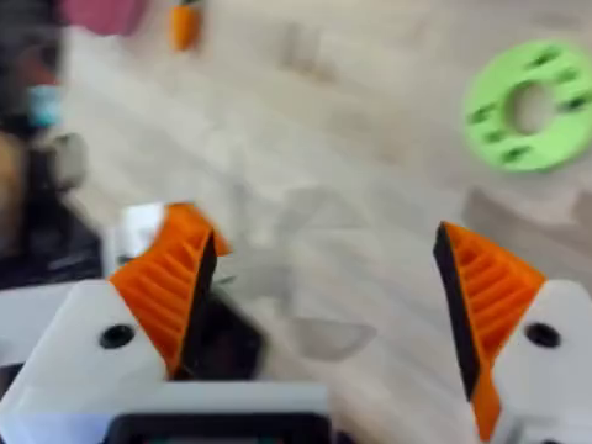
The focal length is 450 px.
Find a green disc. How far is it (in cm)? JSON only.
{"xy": [551, 63], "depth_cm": 29.8}
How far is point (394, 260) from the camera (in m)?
0.415
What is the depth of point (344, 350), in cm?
46.3
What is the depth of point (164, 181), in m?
0.637
